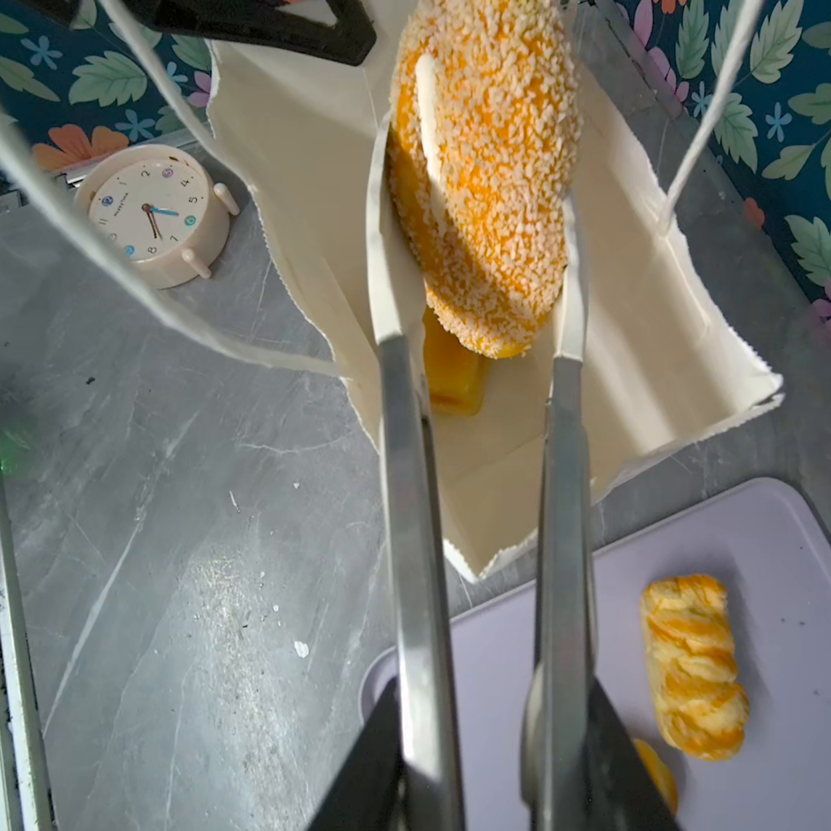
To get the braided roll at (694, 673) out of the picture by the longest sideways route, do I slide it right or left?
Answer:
left
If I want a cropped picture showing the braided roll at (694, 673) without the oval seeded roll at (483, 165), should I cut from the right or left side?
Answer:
left
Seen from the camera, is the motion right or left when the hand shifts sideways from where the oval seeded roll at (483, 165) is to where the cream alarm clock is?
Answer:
left
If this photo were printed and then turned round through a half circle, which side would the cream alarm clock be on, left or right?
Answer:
right
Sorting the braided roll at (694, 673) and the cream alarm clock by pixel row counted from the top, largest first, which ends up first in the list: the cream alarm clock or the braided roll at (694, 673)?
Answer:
the braided roll
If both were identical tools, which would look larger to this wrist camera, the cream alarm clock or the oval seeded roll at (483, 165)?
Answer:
the oval seeded roll
